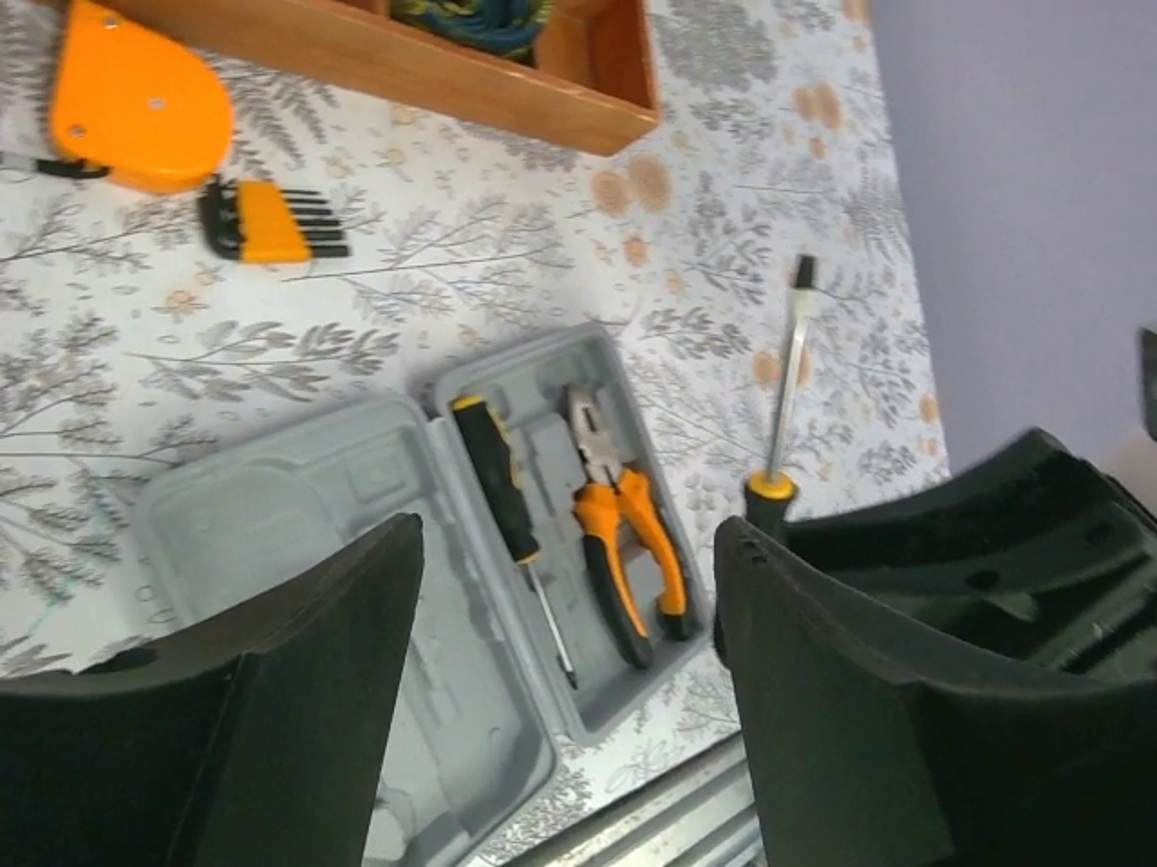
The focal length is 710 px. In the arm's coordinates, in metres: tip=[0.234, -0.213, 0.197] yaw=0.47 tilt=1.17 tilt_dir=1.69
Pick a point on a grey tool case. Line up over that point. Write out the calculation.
Grey tool case: at (243, 519)
Spot straight below the gripper: (290, 544)
Gap right in the picture ≈ -0.020 m
Gap up in the picture ≈ 0.009 m
Picture right, in the arm's axes = (cos(yaw), sin(yaw)) = (cos(0.47), sin(0.47)) = (0.892, 0.453)
Picture up, in the arm's axes = (-sin(yaw), cos(yaw)) = (-0.453, 0.892)
Move = gap right · picture right + gap up · picture up = -0.020 · (0.892, 0.453) + 0.009 · (-0.453, 0.892) = (-0.022, -0.001) m
Target = tip + move = (0.234, -0.213) + (-0.022, -0.001) = (0.212, -0.214) m
Length of the move = √((-0.022)² + (-0.001)²) = 0.022 m
Lined up before moving (within 0.02 m)? 0.022 ≥ 0.02, so no
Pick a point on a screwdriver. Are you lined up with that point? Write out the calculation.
Screwdriver: at (483, 432)
Spot straight below the gripper: (290, 544)
Gap right in the picture ≈ 0.077 m
Gap up in the picture ≈ 0.053 m
Picture right, in the arm's axes = (cos(yaw), sin(yaw)) = (cos(0.47), sin(0.47)) = (0.892, 0.453)
Picture up, in the arm's axes = (-sin(yaw), cos(yaw)) = (-0.453, 0.892)
Move = gap right · picture right + gap up · picture up = 0.077 · (0.892, 0.453) + 0.053 · (-0.453, 0.892) = (0.045, 0.082) m
Target = tip + move = (0.234, -0.213) + (0.045, 0.082) = (0.279, -0.131) m
Length of the move = √(0.045² + 0.082²) = 0.094 m
Lined up (within 0.02 m)? 0.094 ≥ 0.02, so no
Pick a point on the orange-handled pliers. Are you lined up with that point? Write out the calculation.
Orange-handled pliers: at (617, 495)
Spot straight below the gripper: (290, 544)
Gap right in the picture ≈ 0.168 m
Gap up in the picture ≈ 0.029 m
Picture right, in the arm's axes = (cos(yaw), sin(yaw)) = (cos(0.47), sin(0.47)) = (0.892, 0.453)
Picture up, in the arm's axes = (-sin(yaw), cos(yaw)) = (-0.453, 0.892)
Move = gap right · picture right + gap up · picture up = 0.168 · (0.892, 0.453) + 0.029 · (-0.453, 0.892) = (0.137, 0.102) m
Target = tip + move = (0.234, -0.213) + (0.137, 0.102) = (0.371, -0.111) m
Length of the move = √(0.137² + 0.102²) = 0.171 m
Lined up (within 0.02 m)? 0.171 ≥ 0.02, so no
